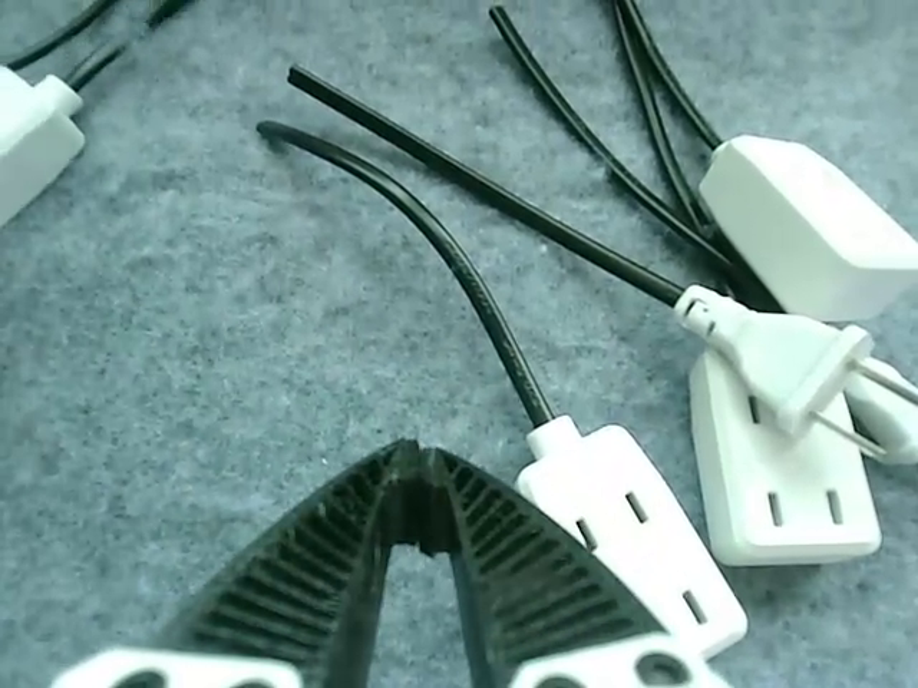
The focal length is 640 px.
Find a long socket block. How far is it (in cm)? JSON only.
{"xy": [631, 539], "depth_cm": 13.5}
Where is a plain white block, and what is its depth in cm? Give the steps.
Position in the image: (824, 221)
Edges: (718, 149), (885, 306)
Span in the image = sqrt((885 - 718)**2 + (306 - 149)**2) = 229 px
Real span ~ 5.6 cm
Depth = focal length * real span / span in the image = 640 * 5.6 / 229 = 15.7 cm
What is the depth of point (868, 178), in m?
0.185
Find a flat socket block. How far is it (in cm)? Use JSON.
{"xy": [782, 493], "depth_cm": 13.9}
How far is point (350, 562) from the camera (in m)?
0.094
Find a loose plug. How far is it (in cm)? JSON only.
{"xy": [782, 359], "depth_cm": 13.6}
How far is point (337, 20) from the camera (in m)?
0.212
